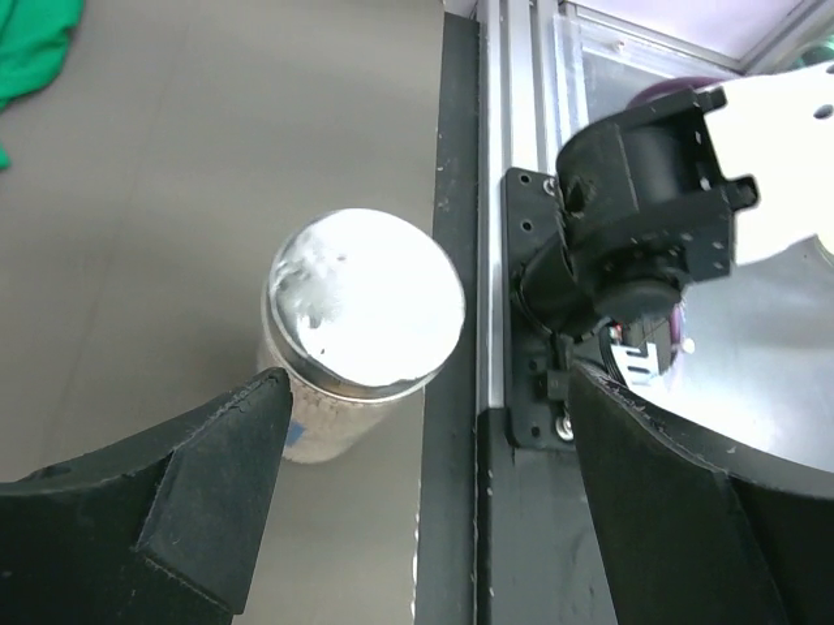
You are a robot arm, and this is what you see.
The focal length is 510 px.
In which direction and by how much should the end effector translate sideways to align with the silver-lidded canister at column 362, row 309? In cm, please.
left: 1.9 cm

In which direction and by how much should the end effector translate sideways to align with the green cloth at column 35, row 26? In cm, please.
left: 22.4 cm

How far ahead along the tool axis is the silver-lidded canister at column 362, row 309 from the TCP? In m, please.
0.018 m

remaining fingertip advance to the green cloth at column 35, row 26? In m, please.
0.226 m

